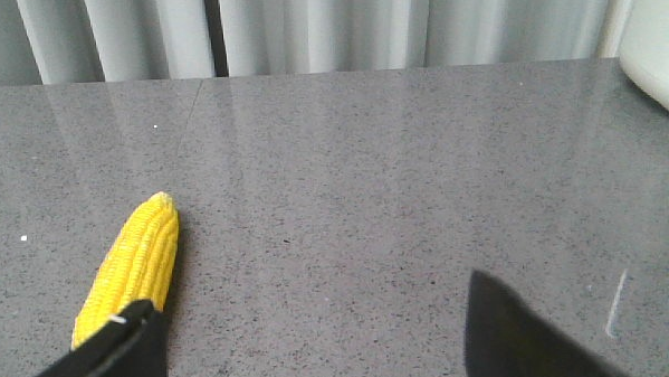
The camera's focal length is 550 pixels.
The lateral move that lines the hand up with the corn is 4.8 inches left.
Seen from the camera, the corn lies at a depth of 14.9 inches.
